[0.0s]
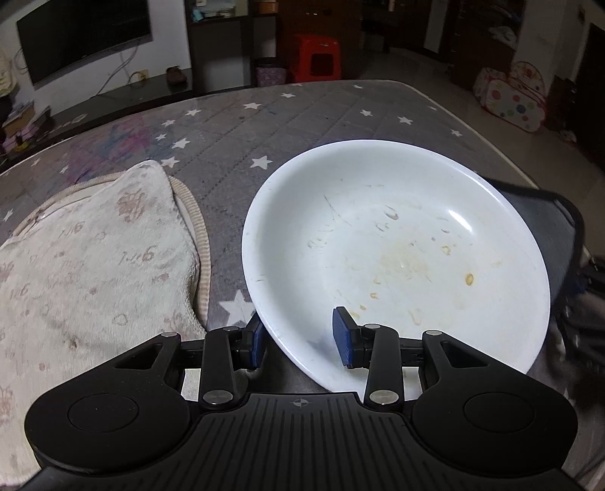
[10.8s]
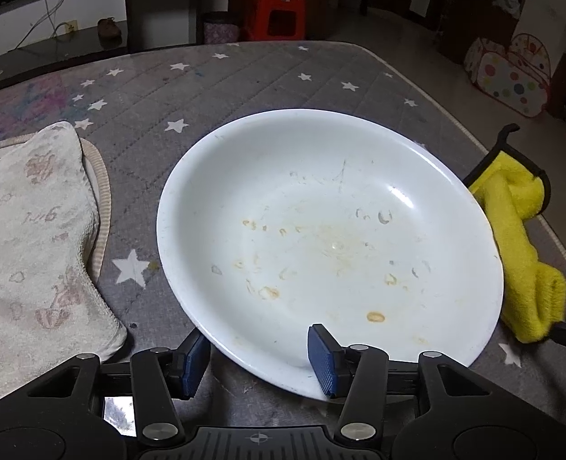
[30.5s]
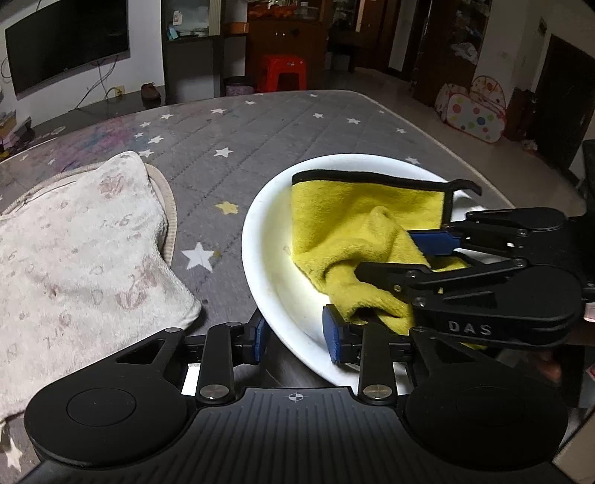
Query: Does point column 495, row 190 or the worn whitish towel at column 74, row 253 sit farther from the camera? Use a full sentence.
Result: Measured from the camera, the farther of point column 495, row 190 and the worn whitish towel at column 74, row 253 is point column 495, row 190.
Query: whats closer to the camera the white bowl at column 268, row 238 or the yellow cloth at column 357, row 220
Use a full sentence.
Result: The white bowl at column 268, row 238 and the yellow cloth at column 357, row 220 differ in depth, and the closer of them is the white bowl.
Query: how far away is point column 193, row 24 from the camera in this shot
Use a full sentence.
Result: Seen from the camera, point column 193, row 24 lies at a depth of 1265 mm.
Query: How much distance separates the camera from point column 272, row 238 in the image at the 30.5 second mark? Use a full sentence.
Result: The camera depth at point column 272, row 238 in the image at the 30.5 second mark is 191 mm.
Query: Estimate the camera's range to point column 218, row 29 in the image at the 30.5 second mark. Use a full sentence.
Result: The camera sees point column 218, row 29 in the image at the 30.5 second mark at a depth of 1322 mm.
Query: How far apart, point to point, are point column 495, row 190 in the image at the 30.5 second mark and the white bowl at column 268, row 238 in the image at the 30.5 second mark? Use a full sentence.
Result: The real-world distance between point column 495, row 190 in the image at the 30.5 second mark and the white bowl at column 268, row 238 in the image at the 30.5 second mark is approximately 368 mm.
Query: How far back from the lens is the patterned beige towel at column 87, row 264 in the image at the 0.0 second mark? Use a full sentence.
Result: Judging by eye, the patterned beige towel at column 87, row 264 in the image at the 0.0 second mark is 198 mm from the camera.
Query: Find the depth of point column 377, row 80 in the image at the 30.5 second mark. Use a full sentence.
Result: The camera depth at point column 377, row 80 in the image at the 30.5 second mark is 3483 mm.
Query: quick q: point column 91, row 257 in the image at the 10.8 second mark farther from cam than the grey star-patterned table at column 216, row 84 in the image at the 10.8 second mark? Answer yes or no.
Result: no
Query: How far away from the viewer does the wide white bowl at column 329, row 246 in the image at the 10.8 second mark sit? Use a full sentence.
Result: From the lens, the wide white bowl at column 329, row 246 in the image at the 10.8 second mark is about 229 mm away.
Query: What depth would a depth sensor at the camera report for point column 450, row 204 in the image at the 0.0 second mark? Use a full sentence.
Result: Point column 450, row 204 in the image at the 0.0 second mark is at a depth of 217 mm.
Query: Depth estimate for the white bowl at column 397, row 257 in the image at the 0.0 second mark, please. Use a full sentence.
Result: The z-distance from the camera to the white bowl at column 397, row 257 in the image at the 0.0 second mark is 196 mm.
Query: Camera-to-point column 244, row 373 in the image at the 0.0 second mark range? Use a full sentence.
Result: The camera depth at point column 244, row 373 in the image at the 0.0 second mark is 151 mm.
